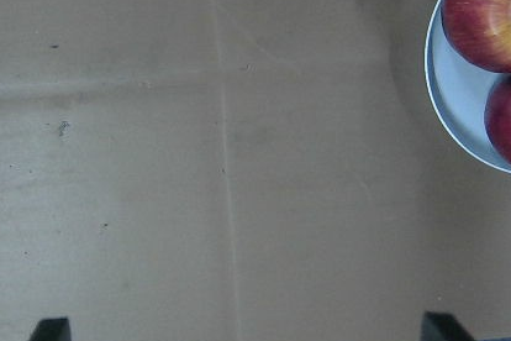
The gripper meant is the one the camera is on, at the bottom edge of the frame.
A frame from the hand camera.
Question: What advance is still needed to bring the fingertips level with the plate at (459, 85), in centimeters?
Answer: 27.0 cm

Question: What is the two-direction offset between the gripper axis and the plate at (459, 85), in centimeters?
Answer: right by 17.7 cm, up by 5.8 cm

